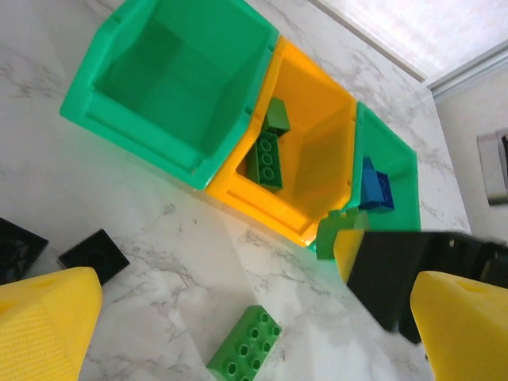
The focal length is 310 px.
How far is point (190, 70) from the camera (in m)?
0.333
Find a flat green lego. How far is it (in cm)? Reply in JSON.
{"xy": [244, 353], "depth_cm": 24.6}
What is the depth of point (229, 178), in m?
0.260
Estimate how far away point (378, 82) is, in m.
0.607
